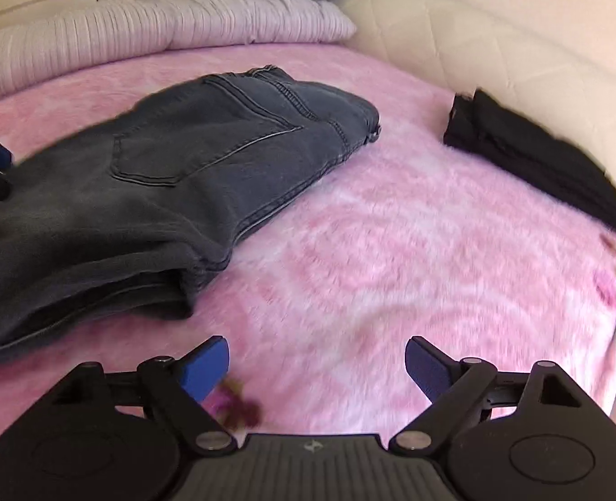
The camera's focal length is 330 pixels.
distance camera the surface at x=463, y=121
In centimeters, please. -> 41.8 cm
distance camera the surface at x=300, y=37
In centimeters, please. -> 80.9 cm
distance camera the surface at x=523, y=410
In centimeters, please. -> 5.7 cm
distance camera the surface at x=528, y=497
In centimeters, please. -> 3.4 cm
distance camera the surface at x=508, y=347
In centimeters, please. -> 16.5 cm
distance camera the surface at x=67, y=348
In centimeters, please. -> 13.0 cm
